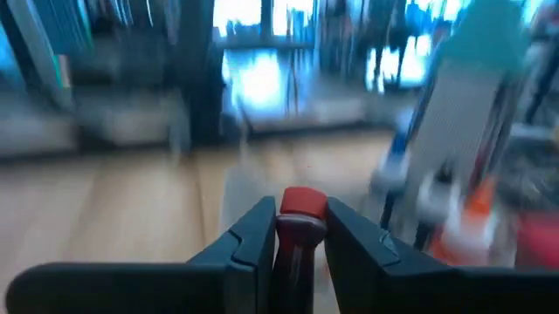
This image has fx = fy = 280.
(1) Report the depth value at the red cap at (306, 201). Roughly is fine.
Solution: Around 9 centimetres.
